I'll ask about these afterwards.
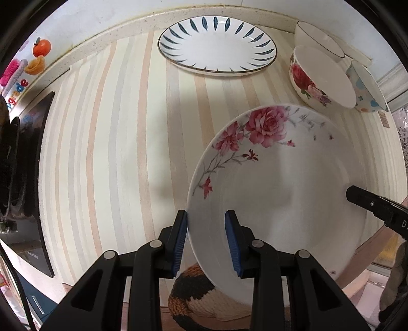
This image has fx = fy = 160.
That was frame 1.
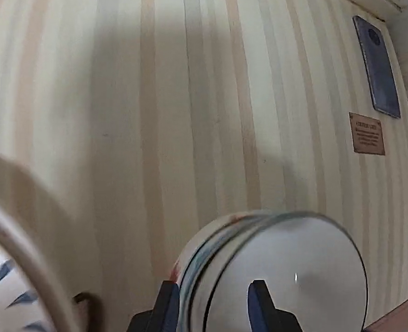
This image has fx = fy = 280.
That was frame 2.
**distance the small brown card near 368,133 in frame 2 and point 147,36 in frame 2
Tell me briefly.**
About 10.8 inches, straight-line.

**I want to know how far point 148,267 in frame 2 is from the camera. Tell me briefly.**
It's about 7.5 inches away.

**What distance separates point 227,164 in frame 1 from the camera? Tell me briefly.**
Close to 5.4 inches.

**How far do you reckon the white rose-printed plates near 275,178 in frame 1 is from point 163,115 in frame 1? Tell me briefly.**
They're about 5.8 inches apart.

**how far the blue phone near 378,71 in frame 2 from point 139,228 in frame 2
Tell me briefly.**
About 14.8 inches.

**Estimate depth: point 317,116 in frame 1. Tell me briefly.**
Its depth is about 4.8 inches.

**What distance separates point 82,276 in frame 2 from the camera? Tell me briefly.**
Somewhere near 6.7 inches.

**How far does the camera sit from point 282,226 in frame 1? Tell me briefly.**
The camera is 6.0 inches from point 282,226 in frame 1.

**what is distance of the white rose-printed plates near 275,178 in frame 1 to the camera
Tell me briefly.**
Depth: 6.2 inches.

